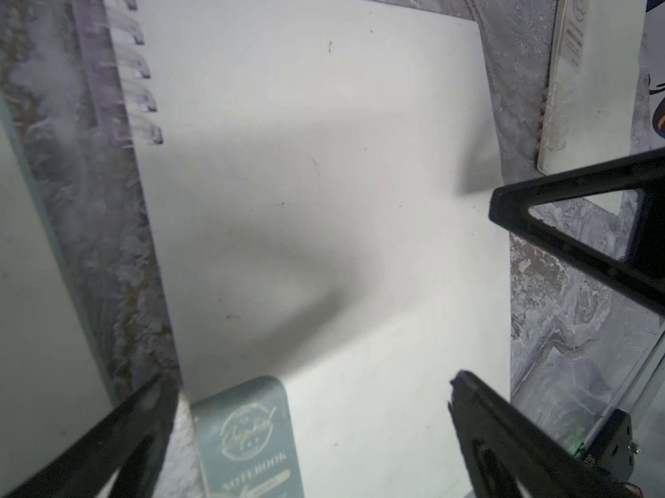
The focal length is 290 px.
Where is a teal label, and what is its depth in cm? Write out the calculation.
Position in the image: (240, 419)
Edges: (200, 452), (292, 435)
Size in the image = sqrt((292 - 200)^2 + (452 - 435)^2) = 94 px
True size: about 3.7 cm
Depth = focal length * true size / size in the image = 290 * 3.7 / 94 = 11.4 cm
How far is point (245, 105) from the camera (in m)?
0.108
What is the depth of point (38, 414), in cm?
8.5
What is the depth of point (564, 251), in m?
0.137
